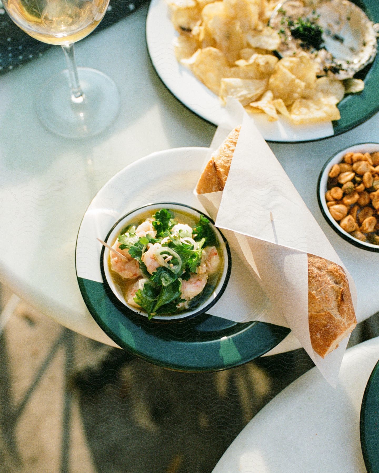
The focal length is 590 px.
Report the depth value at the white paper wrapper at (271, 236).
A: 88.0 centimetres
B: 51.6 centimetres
B
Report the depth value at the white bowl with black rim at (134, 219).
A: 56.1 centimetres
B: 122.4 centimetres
A
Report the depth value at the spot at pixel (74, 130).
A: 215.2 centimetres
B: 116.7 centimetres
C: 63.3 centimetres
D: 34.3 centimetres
C
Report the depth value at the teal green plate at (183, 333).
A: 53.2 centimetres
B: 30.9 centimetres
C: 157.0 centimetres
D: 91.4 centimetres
A
